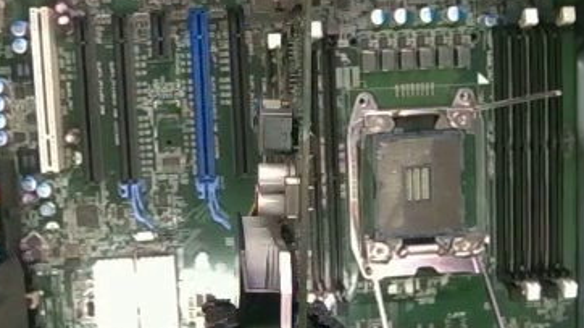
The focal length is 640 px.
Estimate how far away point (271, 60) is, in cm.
34.0
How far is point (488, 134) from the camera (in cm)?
34.9
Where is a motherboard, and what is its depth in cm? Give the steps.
Pixel: (155, 104)
Opposite edges: (1, 158), (573, 138)
Span in the image = √((573 − 1)² + (158 − 138)²) = 572 px
Actual span ≈ 31.4 cm
Distance from the camera = focal length × actual span ÷ span in the image = 640 × 31.4 ÷ 572 = 35.1 cm
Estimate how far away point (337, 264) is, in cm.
35.1
